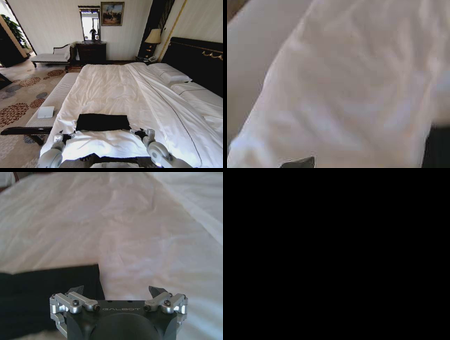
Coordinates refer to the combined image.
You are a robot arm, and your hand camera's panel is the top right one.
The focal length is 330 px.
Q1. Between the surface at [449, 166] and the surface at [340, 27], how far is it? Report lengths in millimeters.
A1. 376 mm.

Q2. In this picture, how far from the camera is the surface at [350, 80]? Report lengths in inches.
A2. 19.0 in.

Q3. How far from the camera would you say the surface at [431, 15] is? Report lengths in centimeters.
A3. 63.9 cm.

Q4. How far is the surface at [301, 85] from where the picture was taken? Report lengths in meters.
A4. 0.452 m.

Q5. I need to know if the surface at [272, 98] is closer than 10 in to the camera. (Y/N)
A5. N.

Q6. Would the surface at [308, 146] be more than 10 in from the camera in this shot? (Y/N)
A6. Y.

